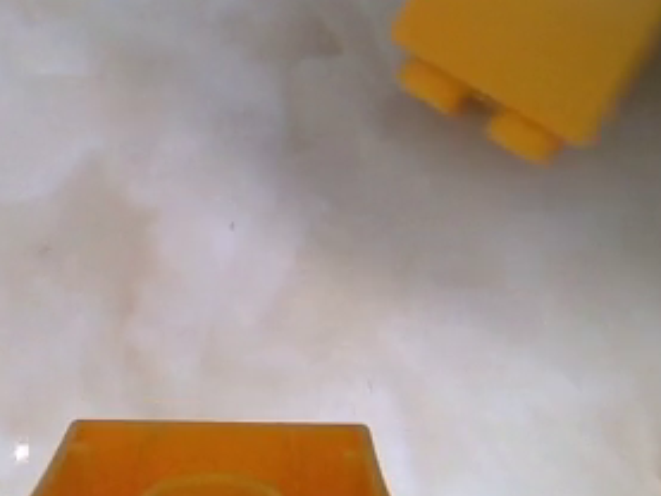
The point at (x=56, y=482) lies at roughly 8 cm from the camera.
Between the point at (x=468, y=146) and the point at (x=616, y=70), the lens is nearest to the point at (x=616, y=70).
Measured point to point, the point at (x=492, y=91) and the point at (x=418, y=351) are 5 cm apart.
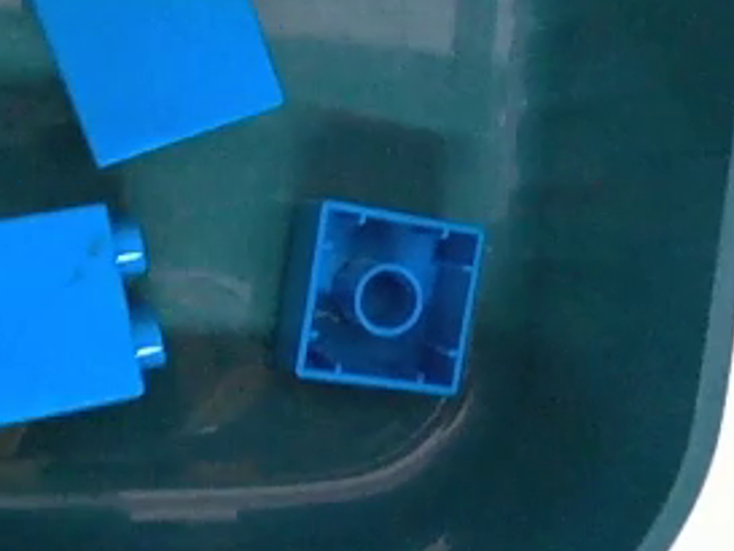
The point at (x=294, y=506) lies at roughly 21 cm from the camera.
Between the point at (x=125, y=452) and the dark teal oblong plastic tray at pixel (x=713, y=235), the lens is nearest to the dark teal oblong plastic tray at pixel (x=713, y=235).
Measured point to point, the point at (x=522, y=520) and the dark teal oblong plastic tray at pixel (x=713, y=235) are 6 cm apart.
